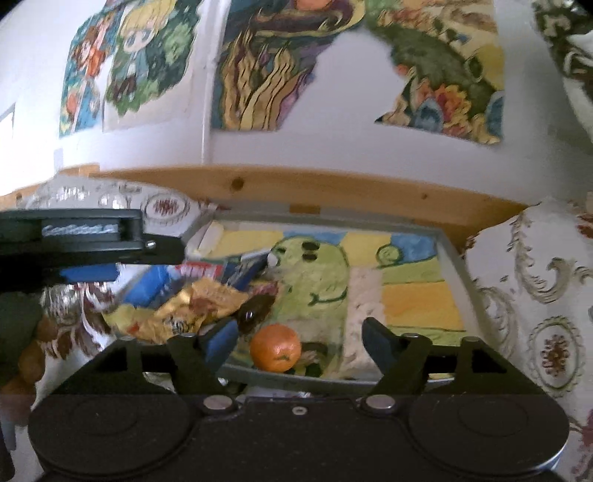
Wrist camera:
Prompt: Is the orange at (275, 347) less than 0.36 m away from where the picture was taken? Reply YES or NO.
Response: YES

Prompt: Is the spot at (305, 174) less than 1 m away from where the picture was taken? Reply YES or NO.
Response: YES

Prompt: Is the spot at (131, 132) less than 0.3 m away from where the picture was taken? Reply YES or NO.
Response: NO

Prompt: Is the gold packet at (192, 308) less than 0.4 m away from where the picture was taken? Reply YES or NO.
Response: YES

Prompt: Is the grey tray at (458, 267) less than 0.2 m away from where the picture was taken? Reply YES or NO.
Response: NO

Prompt: Is the wooden rail at (297, 189) less than 0.23 m away from where the picture was taken? Reply YES or NO.
Response: NO

